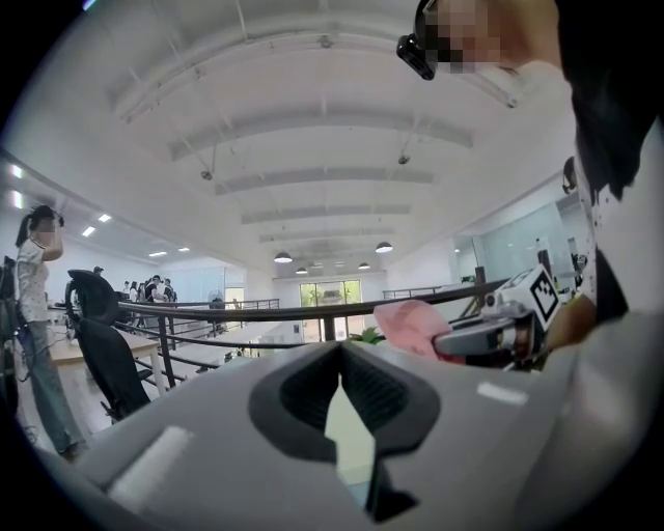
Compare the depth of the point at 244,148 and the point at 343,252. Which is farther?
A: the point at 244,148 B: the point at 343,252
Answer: B
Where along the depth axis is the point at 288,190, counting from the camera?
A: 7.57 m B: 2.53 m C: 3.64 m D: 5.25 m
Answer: C
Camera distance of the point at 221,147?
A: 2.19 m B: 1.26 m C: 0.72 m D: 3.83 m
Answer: A
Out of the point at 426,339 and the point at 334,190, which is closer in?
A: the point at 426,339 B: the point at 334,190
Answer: A
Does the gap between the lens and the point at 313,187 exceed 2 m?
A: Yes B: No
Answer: A
